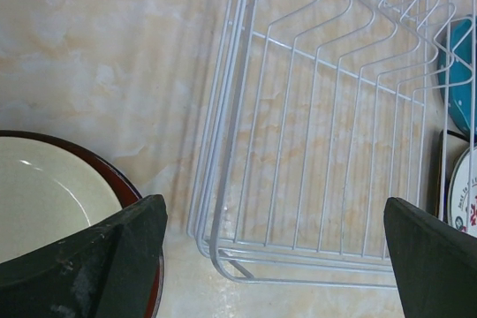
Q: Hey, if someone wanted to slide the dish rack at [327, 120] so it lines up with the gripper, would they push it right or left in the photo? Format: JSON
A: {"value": "left"}
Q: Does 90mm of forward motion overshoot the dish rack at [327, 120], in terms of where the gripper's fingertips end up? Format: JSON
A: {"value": false}
